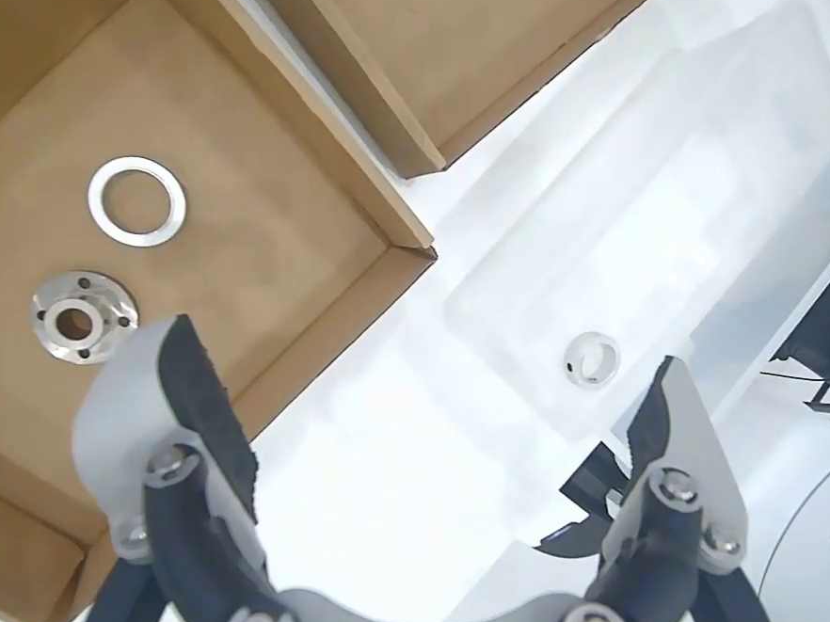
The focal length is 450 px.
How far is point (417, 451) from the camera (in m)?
0.37
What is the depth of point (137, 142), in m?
0.25
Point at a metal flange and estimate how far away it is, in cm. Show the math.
Position in the image: (84, 305)
Edges: (47, 350), (113, 279)
Apparent span = √((113 - 47)² + (350 - 279)²) = 97 px
Real span ≈ 5.6 cm
Distance from the camera = focal length · real span / apparent span = 450 · 5.6 / 97 = 26.0 cm
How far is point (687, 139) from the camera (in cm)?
37.9
